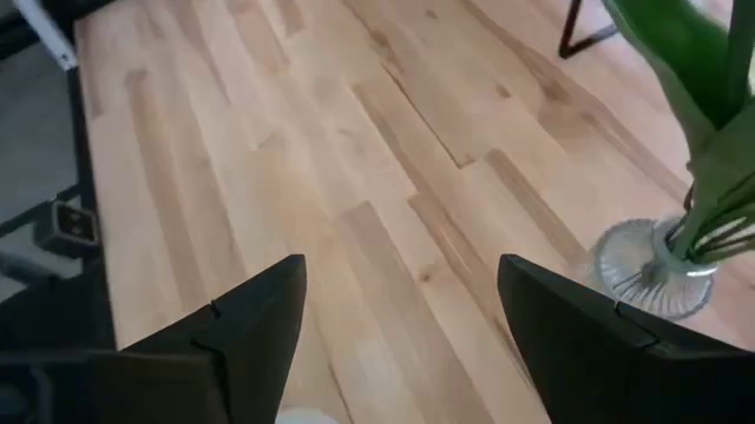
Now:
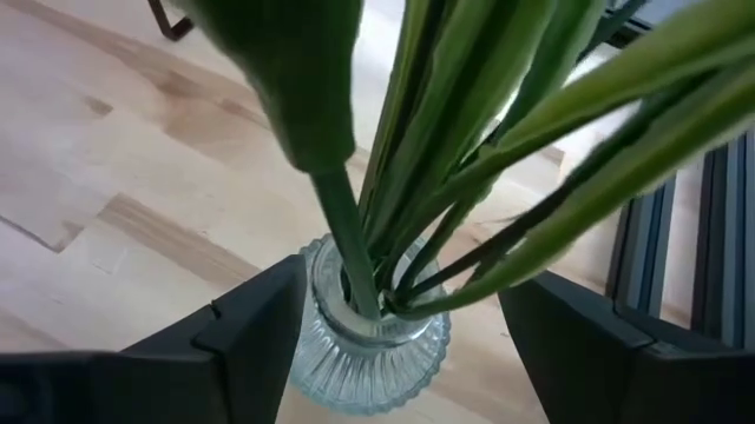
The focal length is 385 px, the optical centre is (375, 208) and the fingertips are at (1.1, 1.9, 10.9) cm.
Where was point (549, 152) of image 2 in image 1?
out of view
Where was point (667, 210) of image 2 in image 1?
out of view
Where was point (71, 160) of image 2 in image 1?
[479, 121]
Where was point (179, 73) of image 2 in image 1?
[560, 83]
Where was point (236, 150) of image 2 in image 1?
[579, 147]
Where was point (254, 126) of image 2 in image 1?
[598, 135]
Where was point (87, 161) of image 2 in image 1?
[487, 124]
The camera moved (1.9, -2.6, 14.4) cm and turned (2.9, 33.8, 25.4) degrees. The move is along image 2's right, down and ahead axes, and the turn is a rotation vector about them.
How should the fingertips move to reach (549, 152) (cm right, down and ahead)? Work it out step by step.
Same point in image 1: out of view, so can't triangulate
Depth by eye: about 27.4 cm
Right of the camera = (x - centre x) * depth / focal length = (549 - 375) * 27.4 / 385 = 12.4 cm
Down from the camera = (y - centre y) * depth / focal length = (152 - 208) * 27.4 / 385 = -4.0 cm
Offset = (right, down, depth) - fingertips = (12.4, -4.0, 27.4) - (1.1, 1.9, 10.9) = (11.3, -5.9, 16.5) cm
Between the fingers? no
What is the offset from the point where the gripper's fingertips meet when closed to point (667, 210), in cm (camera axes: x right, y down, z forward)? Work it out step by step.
Same point in image 1: out of view, so can't triangulate
Depth by eye: about 24.7 cm
Right of the camera: about 19.0 cm
Down from the camera: about 0.1 cm
Offset = (right, down, depth) - fingertips = (19.0, 0.1, 24.7) - (1.1, 1.9, 10.9) = (17.9, -1.8, 13.8) cm
Between the fingers? no
